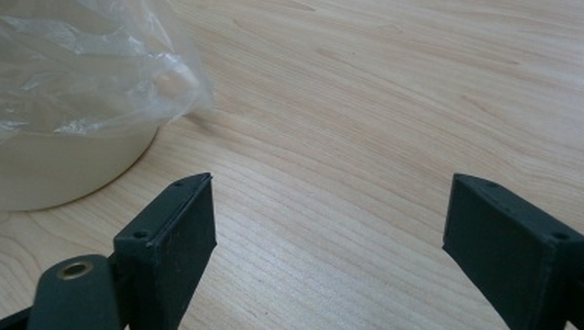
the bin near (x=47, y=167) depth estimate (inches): 6.5
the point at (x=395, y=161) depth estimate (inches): 7.6
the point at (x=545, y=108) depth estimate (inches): 8.2
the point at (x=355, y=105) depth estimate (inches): 8.8
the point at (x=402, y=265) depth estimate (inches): 6.2
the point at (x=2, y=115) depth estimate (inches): 5.3
